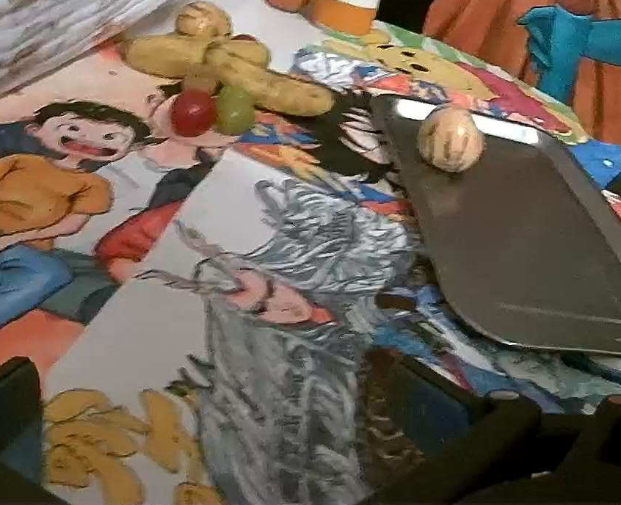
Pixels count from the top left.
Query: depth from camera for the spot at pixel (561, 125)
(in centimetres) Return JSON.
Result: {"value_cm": 62.8}
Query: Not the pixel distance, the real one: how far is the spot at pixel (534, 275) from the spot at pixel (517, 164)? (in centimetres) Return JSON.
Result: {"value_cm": 16.3}
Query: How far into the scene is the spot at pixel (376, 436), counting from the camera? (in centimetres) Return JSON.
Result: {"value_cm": 18.8}
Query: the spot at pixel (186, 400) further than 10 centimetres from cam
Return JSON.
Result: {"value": true}
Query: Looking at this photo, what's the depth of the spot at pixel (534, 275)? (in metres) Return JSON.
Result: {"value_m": 0.325}
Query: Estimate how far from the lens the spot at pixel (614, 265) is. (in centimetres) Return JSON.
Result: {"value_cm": 36.4}
